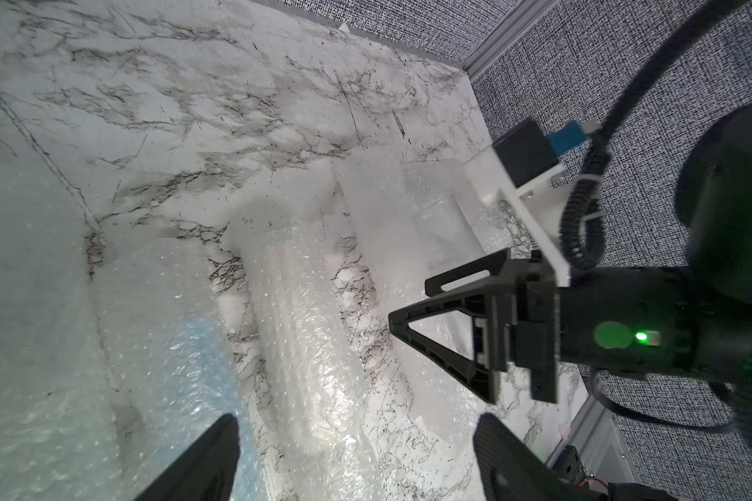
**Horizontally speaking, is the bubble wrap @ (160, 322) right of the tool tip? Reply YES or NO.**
NO

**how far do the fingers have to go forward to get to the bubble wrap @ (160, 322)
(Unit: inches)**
About 3.5 in

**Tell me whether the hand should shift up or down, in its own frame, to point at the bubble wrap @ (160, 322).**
Down

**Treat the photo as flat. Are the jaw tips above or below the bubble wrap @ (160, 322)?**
Below

